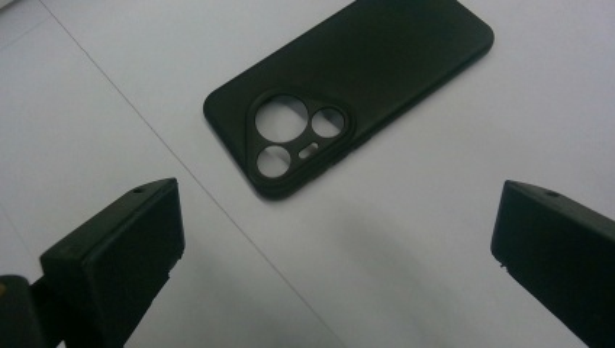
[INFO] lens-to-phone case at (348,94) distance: 17.7 centimeters
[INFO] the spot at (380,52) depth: 18.4 centimeters
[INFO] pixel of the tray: not in frame
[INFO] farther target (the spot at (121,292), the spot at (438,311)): the spot at (438,311)
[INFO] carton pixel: carton not visible
